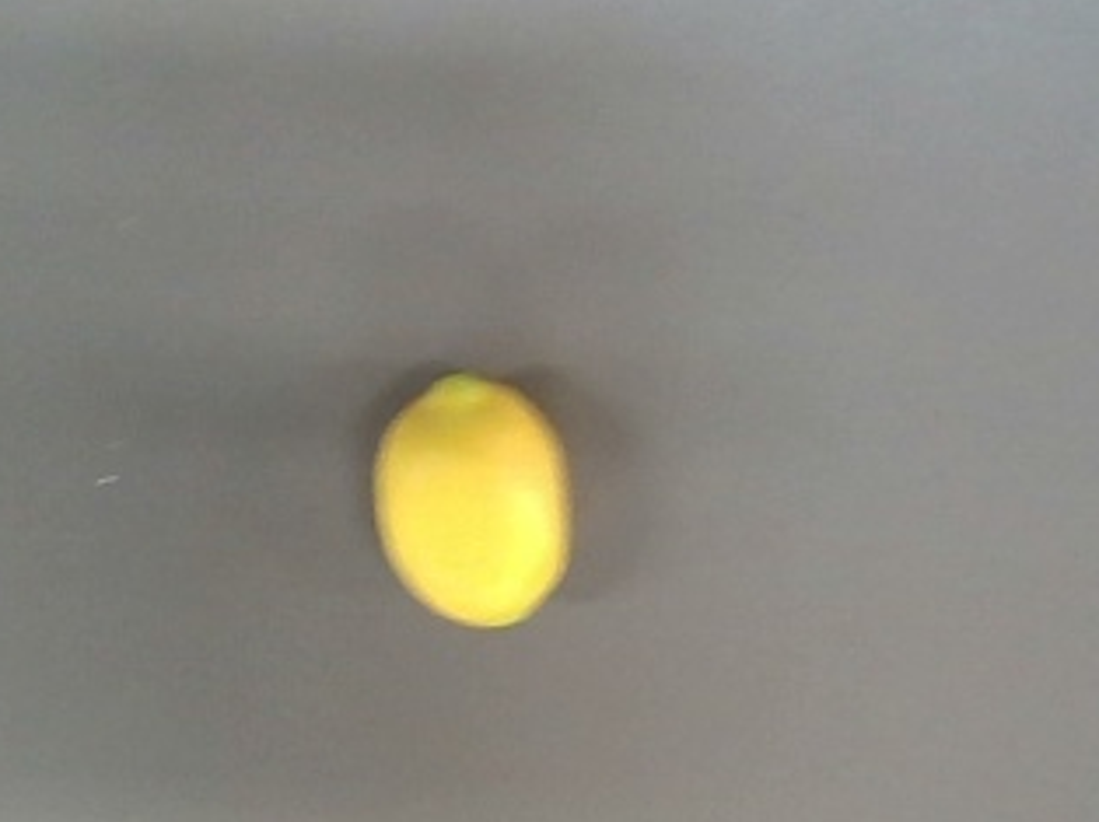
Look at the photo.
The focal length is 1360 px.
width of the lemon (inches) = 2.6
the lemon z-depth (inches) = 17.4
